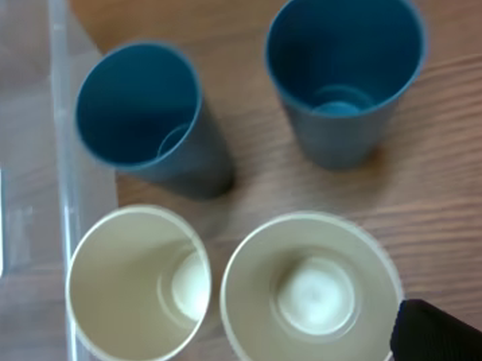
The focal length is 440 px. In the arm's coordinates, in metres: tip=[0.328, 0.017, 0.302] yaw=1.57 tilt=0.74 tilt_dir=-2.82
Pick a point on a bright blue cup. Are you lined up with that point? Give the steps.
Bright blue cup: at (346, 50)
Going straight down, the gripper lands at: (280, 294)
Gap right in the image ≈ 0.066 m
Gap up in the image ≈ 0.180 m
Image right, in the arm's axes = (cos(yaw), sin(yaw)) = (cos(1.57), sin(1.57)) = (0.001, 1.000)
Image up, in the arm's axes = (-sin(yaw), cos(yaw)) = (-1.000, 0.001)
Move = gap right × image right + gap up × image up = 0.066 × (0.001, 1.000) + 0.180 × (-1.000, 0.001) = (-0.180, 0.066) m
Target = tip + move = (0.328, 0.017) + (-0.180, 0.066) = (0.148, 0.083) m
Length of the move = √((-0.180)² + 0.066²) = 0.192 m
Lined up (within 0.02 m)? 0.192 ≥ 0.02, so no
